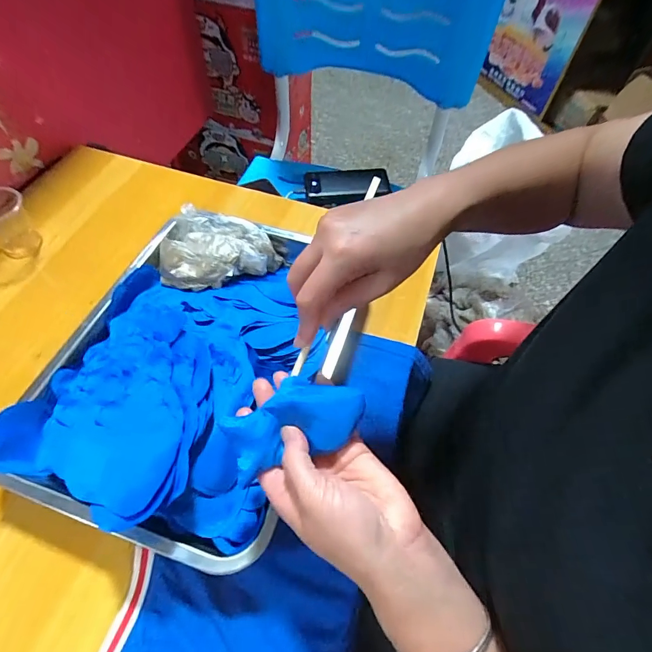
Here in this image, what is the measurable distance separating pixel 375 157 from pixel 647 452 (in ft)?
6.443

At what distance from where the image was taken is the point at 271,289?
0.464 m

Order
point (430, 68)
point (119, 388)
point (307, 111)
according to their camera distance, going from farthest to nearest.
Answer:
point (307, 111)
point (430, 68)
point (119, 388)

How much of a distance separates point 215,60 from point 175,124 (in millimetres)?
256

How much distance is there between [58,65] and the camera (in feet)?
3.879

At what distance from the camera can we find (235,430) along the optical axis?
0.266 metres

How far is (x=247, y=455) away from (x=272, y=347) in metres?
0.161

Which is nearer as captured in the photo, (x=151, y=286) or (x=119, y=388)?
(x=119, y=388)

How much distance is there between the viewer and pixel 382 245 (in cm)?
25.0

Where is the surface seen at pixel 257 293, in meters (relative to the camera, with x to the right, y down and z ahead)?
(-0.083, -0.039, 0.460)

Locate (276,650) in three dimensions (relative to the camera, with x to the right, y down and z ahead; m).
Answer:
(-0.038, 0.250, 0.296)

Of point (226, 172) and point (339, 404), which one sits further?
point (226, 172)

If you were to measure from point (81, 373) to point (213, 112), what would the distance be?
1142 millimetres

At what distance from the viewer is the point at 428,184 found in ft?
0.957

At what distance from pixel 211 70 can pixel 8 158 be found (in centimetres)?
78.8

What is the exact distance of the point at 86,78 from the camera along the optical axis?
4.038 feet

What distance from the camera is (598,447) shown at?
210 mm

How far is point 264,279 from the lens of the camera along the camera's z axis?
483mm

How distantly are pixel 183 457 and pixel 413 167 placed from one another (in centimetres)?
206.2

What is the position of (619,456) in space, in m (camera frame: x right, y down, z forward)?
(0.155, 0.069, 0.202)

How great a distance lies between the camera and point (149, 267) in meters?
0.469

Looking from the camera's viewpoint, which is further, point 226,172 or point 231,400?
point 226,172

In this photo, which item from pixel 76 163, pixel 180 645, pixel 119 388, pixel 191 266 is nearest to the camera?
pixel 180 645
